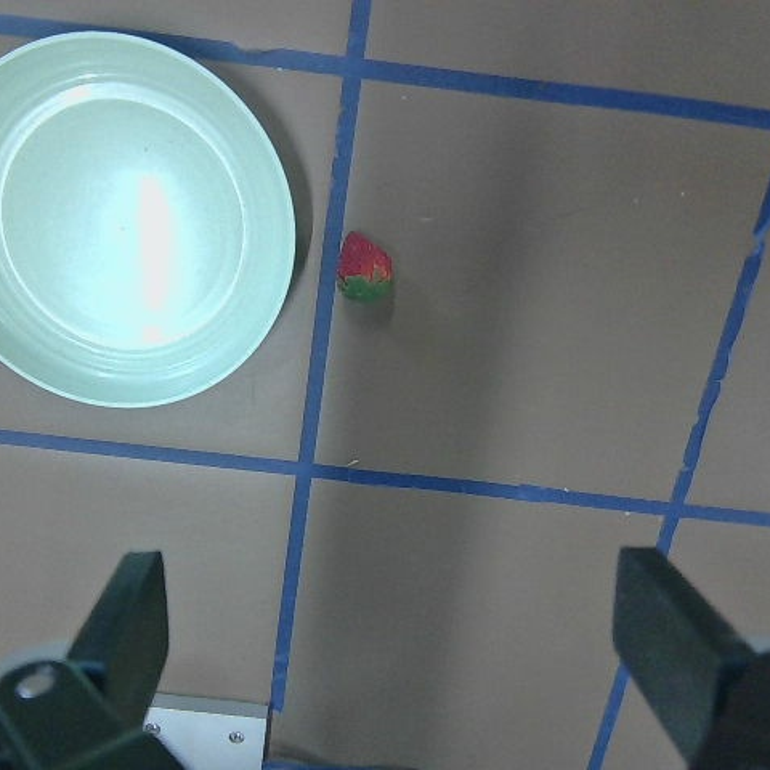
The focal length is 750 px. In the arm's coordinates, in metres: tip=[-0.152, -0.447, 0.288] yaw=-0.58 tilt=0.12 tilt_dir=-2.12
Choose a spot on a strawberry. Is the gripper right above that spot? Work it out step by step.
Strawberry: pixel (363, 268)
Going straight down, the gripper lands at: (365, 299)
Offset right in the picture ~ -0.001 m
Offset up in the picture ~ 0.017 m
Picture right, in the arm's axes = (cos(yaw), sin(yaw)) = (cos(-0.58), sin(-0.58)) = (0.836, -0.548)
Picture up, in the arm's axes = (-sin(yaw), cos(yaw)) = (0.548, 0.836)
Move = offset right * picture right + offset up * picture up = -0.001 * (0.836, -0.548) + 0.017 * (0.548, 0.836) = (0.008, 0.015) m
Target = tip + move = (-0.152, -0.447) + (0.008, 0.015) = (-0.144, -0.432) m
Length of the move = sqrt(0.008**2 + 0.015**2) = 0.017 m
Lined up (within 0.02 m)? 0.017 < 0.02, so yes
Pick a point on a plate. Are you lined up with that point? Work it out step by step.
Plate: pixel (109, 209)
Going straight down, the gripper lands at: (365, 299)
Offset right in the picture ~ -0.140 m
Offset up in the picture ~ 0.048 m
Picture right, in the arm's axes = (cos(yaw), sin(yaw)) = (cos(-0.58), sin(-0.58)) = (0.836, -0.548)
Picture up, in the arm's axes = (-sin(yaw), cos(yaw)) = (0.548, 0.836)
Move = offset right * picture right + offset up * picture up = -0.140 * (0.836, -0.548) + 0.048 * (0.548, 0.836) = (-0.091, 0.117) m
Target = tip + move = (-0.152, -0.447) + (-0.091, 0.117) = (-0.243, -0.330) m
Length of the move = sqrt((-0.091)**2 + 0.117**2) = 0.148 m
Lined up (within 0.02 m)? 0.148 >= 0.02, so no
